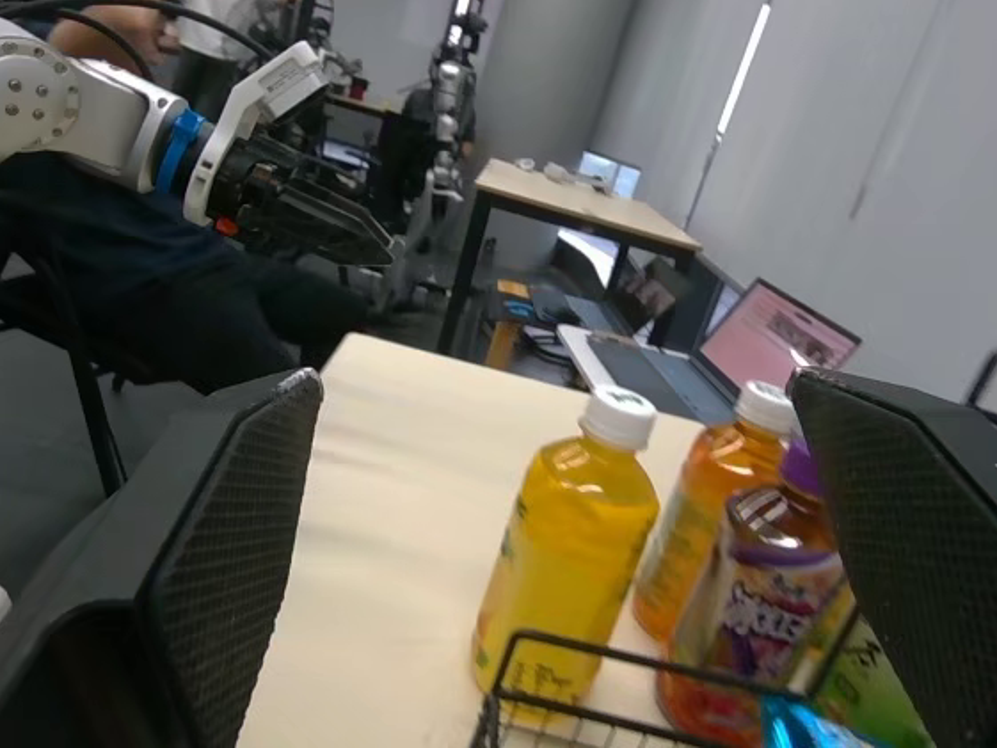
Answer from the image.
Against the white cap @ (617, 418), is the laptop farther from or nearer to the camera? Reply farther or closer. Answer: farther
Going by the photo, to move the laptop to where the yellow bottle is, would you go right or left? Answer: left
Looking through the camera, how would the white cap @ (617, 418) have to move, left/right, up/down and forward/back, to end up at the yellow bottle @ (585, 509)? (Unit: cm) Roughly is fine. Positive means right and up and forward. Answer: (-1, -4, 0)
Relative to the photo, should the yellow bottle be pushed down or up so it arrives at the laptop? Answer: up
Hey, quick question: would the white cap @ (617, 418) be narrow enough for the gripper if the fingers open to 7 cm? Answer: yes
